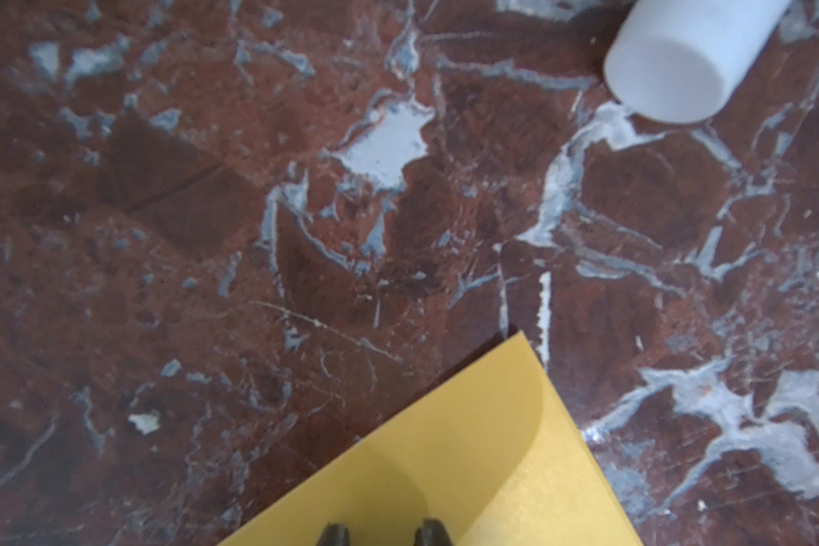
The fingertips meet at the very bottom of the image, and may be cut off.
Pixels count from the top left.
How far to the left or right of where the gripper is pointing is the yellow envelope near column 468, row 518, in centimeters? Right by 2.0cm.
